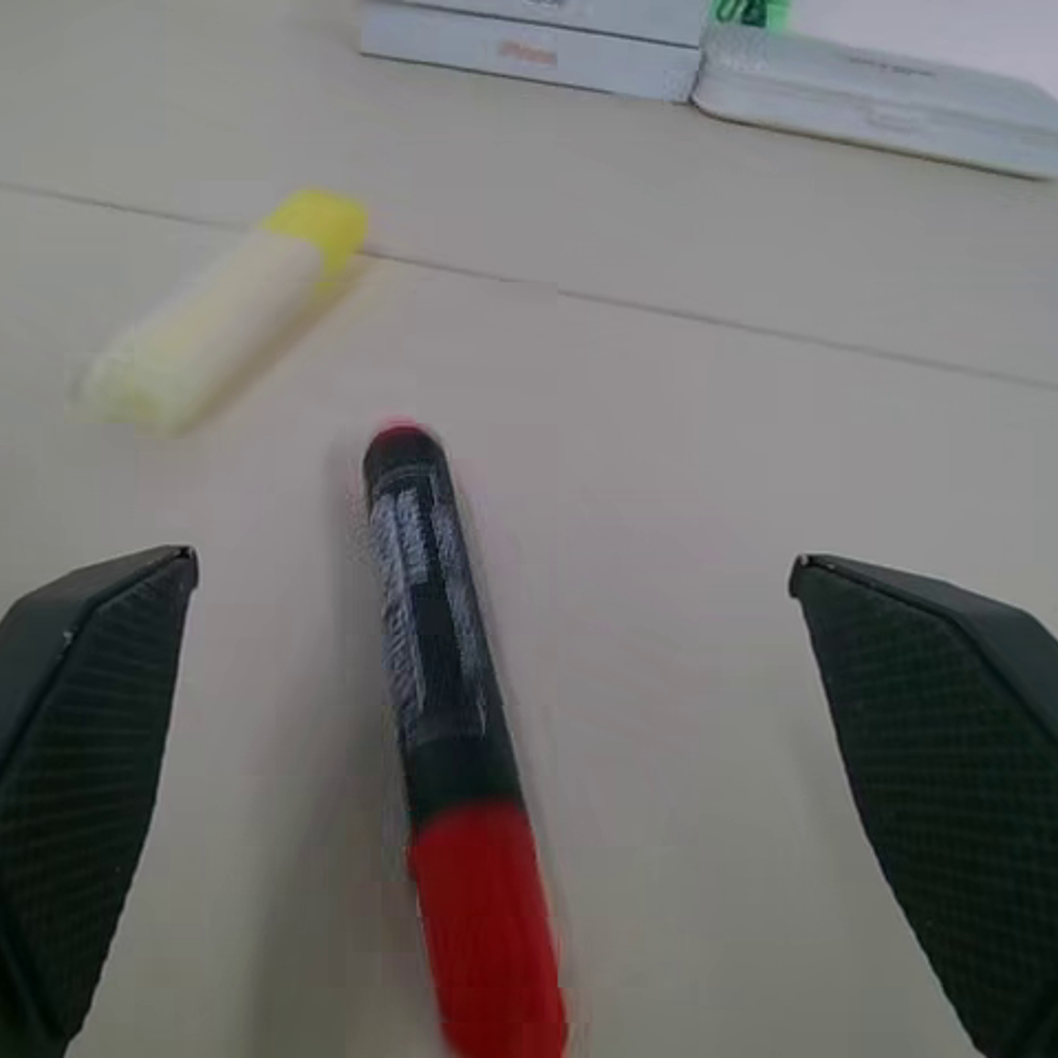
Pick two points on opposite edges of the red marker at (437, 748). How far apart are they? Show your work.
True size ≈ 1.8 cm
Edge pixels: (399, 757), (509, 734)
Size in the image = √((509 - 399)² + (757 - 734)²) = 112 px
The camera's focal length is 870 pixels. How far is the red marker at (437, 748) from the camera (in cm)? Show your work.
Depth = focal length × true size / size in the image = 870 × 1.8 / 112 = 14.0 cm
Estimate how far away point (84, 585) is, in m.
0.081
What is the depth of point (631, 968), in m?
0.119
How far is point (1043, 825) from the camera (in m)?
0.061
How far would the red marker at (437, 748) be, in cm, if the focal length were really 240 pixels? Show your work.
Depth = focal length × true size / size in the image = 240 × 1.8 / 112 = 3.9 cm
